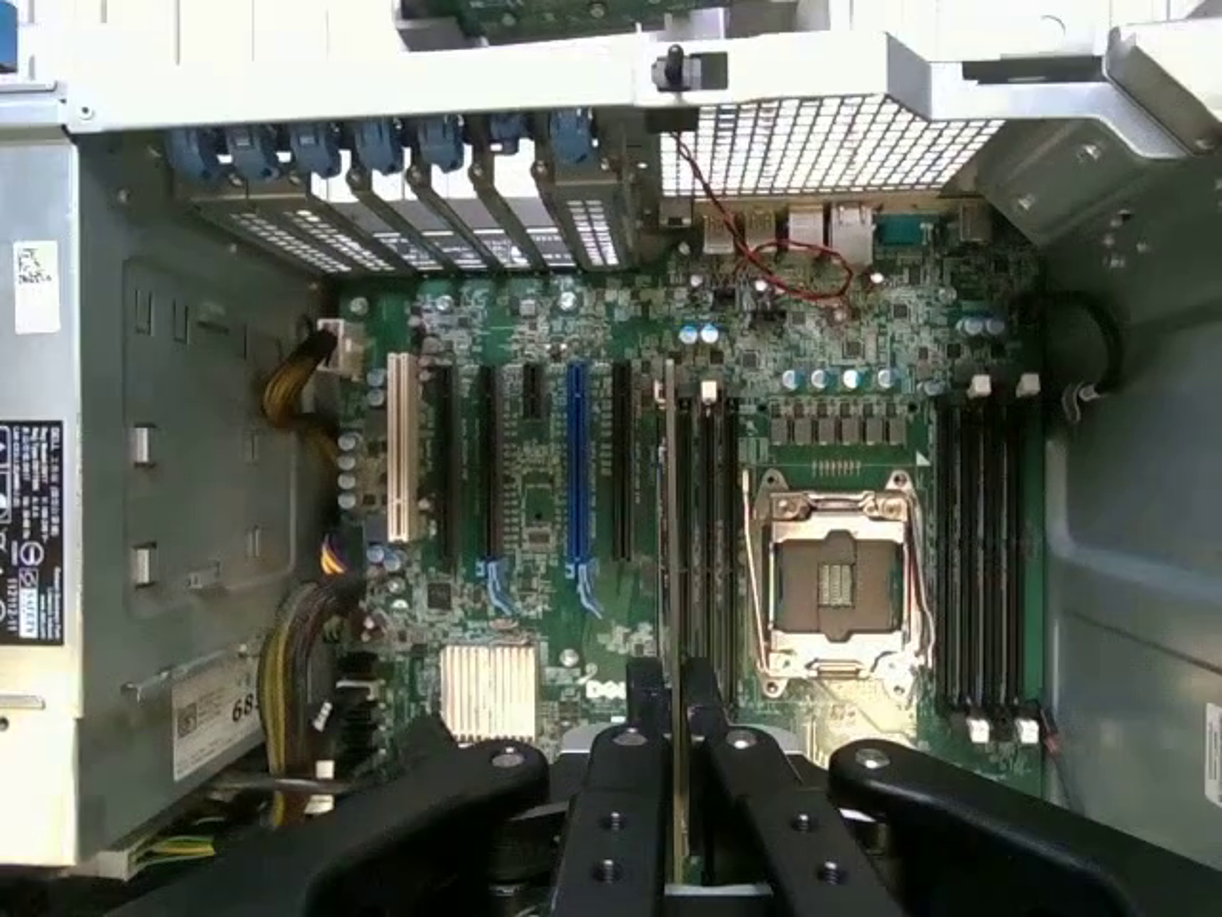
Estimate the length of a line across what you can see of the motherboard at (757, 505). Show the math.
Real span ≈ 31.6 cm
Endpoints: (340, 505), (1041, 505)
Span in pixels = 1041 - 340 = 701 px
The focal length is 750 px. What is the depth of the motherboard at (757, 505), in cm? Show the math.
Depth = focal length · real span / span in pixels = 750 · 31.6 / 701 = 33.8 cm
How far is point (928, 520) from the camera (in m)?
0.334
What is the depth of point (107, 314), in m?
0.222
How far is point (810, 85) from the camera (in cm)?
19.0
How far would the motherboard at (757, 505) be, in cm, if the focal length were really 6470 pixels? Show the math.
Depth = focal length · real span / span in pixels = 6470 · 31.6 / 701 = 291.7 cm
